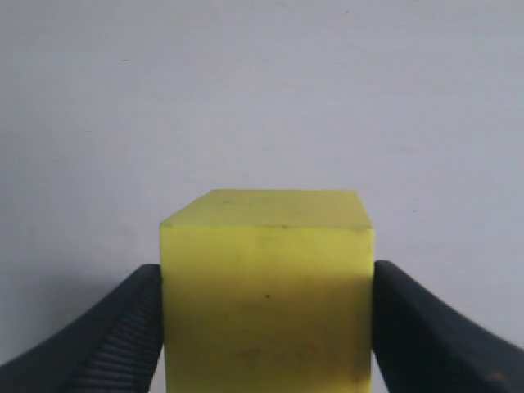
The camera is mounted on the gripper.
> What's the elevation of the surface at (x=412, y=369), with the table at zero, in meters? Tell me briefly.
Measured up from the table, the surface at (x=412, y=369) is at 0.233 metres.
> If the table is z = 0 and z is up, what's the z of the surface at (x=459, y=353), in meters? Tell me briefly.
Measured up from the table, the surface at (x=459, y=353) is at 0.249 metres.
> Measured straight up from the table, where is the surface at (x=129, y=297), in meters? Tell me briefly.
Measured up from the table, the surface at (x=129, y=297) is at 0.239 metres.
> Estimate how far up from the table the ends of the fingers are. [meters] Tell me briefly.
The fingertips are 0.204 metres off the table.
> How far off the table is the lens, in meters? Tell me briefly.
The camera is 0.324 metres above the table.
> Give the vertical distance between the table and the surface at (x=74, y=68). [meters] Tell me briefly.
Relative to the table, the height of the surface at (x=74, y=68) is 0.000 metres.
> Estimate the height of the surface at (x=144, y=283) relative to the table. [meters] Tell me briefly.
Measured up from the table, the surface at (x=144, y=283) is at 0.231 metres.
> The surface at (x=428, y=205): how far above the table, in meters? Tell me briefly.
Relative to the table, the height of the surface at (x=428, y=205) is 0.000 metres.
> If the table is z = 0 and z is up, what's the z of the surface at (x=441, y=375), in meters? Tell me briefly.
Measured up from the table, the surface at (x=441, y=375) is at 0.245 metres.
